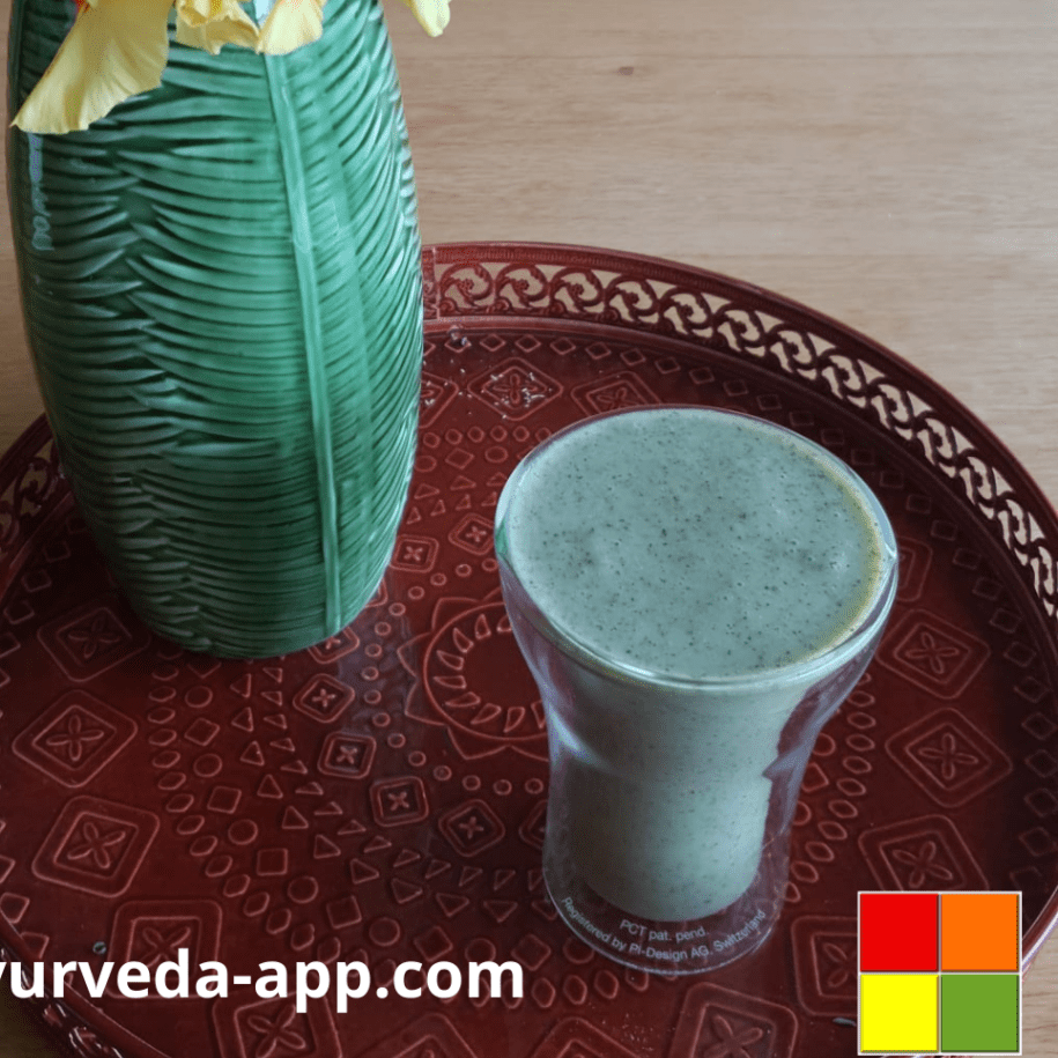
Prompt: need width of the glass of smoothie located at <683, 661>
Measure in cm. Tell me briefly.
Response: Approximately 7.9 cm.

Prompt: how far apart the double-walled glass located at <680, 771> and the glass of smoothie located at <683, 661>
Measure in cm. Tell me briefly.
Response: Best guess: 4.1 cm.

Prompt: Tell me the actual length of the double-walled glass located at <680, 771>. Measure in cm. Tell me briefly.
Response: 13.1 cm or so.

